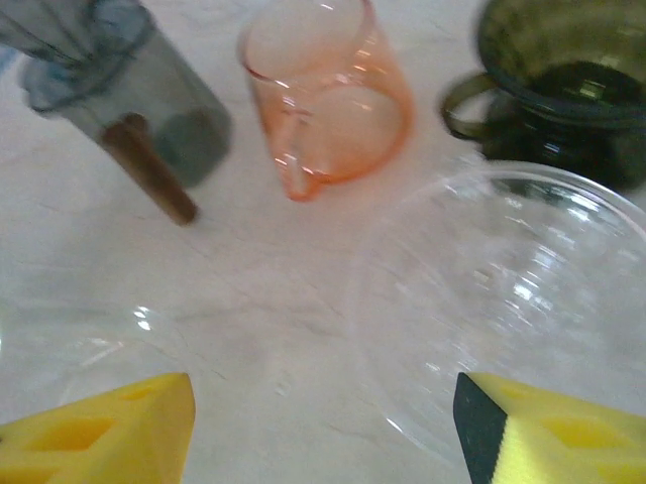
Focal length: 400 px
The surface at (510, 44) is 6.5 cm above the work surface.
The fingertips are 12.3 cm off the work surface.
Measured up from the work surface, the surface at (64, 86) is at 9.9 cm.
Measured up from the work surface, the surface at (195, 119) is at 4.0 cm.
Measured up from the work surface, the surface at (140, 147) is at 7.9 cm.
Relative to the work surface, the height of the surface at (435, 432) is 0.0 cm.
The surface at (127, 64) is 10.0 cm above the work surface.
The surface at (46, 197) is 0.0 cm above the work surface.
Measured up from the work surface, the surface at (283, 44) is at 6.4 cm.
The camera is 21.8 cm above the work surface.
